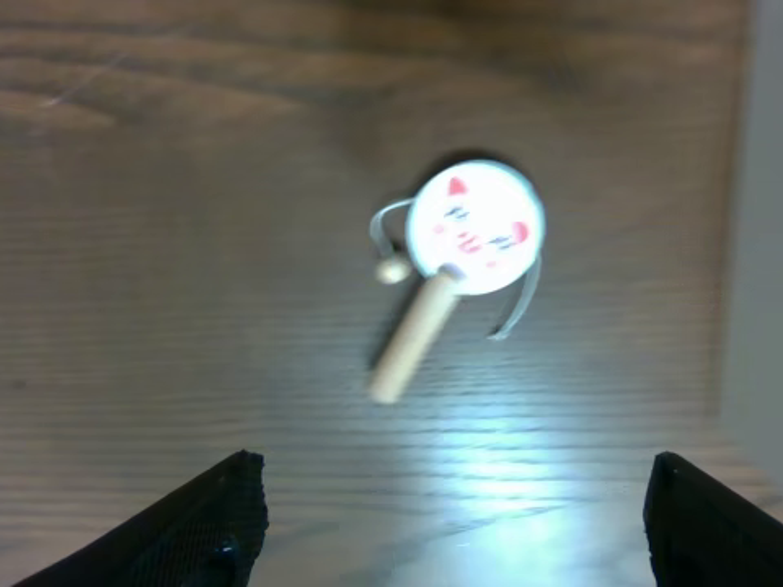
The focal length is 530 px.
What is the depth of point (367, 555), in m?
0.249
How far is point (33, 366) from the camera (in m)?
0.224
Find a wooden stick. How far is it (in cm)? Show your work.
Location: (413, 339)
Edges: (377, 400), (451, 273)
Size in the image = √((451 - 377)² + (400 - 273)²) = 147 px
Physical size ≈ 6.1 cm
Distance = focal length · physical size / size in the image = 530 · 6.1 / 147 = 22.0 cm
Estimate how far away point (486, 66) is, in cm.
19.8
